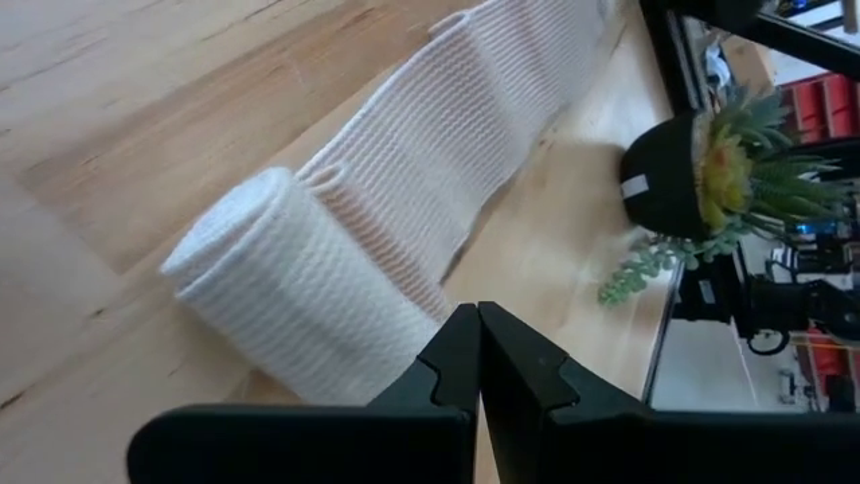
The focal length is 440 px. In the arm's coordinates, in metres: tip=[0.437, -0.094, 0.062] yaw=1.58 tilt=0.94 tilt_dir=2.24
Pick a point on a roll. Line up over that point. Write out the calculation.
Roll: at (303, 303)
Where the gripper would land: (375, 322)
Gap right in the image ≈ -0.025 m
Gap up in the image ≈ 0.005 m
Image right, in the arm's axes = (cos(yaw), sin(yaw)) = (cos(1.58), sin(1.58)) = (-0.009, 1.000)
Image up, in the arm's axes = (-sin(yaw), cos(yaw)) = (-1.000, -0.009)
Move = gap right * image right + gap up * image up = -0.025 * (-0.009, 1.000) + 0.005 * (-1.000, -0.009) = (-0.005, -0.025) m
Target = tip + move = (0.437, -0.094) + (-0.005, -0.025) = (0.432, -0.119) m
Length of the move = sqrt((-0.005)^2 + (-0.025)^2) = 0.025 m
Lined up before moving (within 0.02 m)? 0.025 >= 0.02, so no
